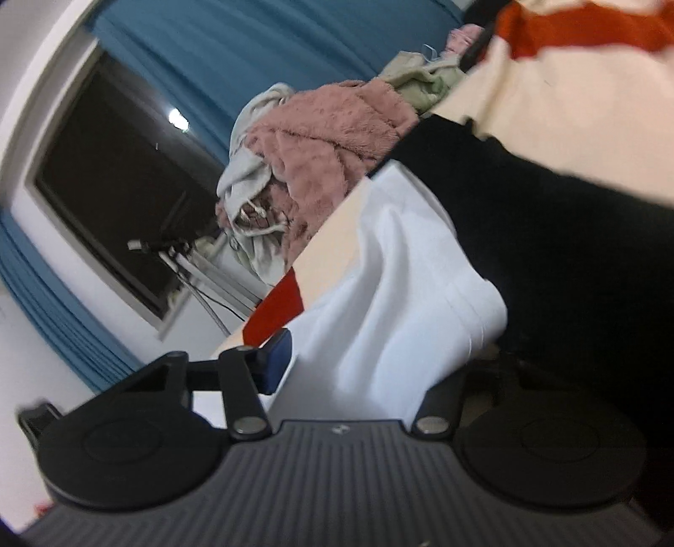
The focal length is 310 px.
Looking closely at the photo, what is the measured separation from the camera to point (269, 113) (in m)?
0.855

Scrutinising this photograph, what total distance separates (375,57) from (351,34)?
6.56 inches

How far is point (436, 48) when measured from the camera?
4.033 ft

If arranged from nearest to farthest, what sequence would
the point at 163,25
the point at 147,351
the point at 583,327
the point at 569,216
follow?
the point at 583,327 < the point at 569,216 < the point at 163,25 < the point at 147,351

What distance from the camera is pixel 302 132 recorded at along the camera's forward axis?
0.790m

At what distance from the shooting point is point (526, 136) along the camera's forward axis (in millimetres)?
150

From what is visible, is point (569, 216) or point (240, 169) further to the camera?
point (240, 169)

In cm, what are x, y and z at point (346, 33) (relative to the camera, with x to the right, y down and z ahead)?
(1.6, -104.5, 116.9)

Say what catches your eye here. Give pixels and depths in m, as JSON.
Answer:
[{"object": "striped bedcover", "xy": [548, 105], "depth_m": 0.143}]

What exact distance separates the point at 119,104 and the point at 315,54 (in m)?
1.152

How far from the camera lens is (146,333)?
1.508 m

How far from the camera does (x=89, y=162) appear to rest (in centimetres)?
132.9

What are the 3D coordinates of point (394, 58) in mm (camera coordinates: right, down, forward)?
(216, -847, 1106)

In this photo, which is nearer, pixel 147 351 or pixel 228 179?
pixel 228 179

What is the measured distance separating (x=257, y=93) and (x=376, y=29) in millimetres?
645

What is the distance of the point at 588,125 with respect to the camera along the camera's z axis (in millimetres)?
110

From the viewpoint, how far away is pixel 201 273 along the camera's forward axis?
111.8 cm

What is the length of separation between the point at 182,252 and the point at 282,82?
85.3 centimetres
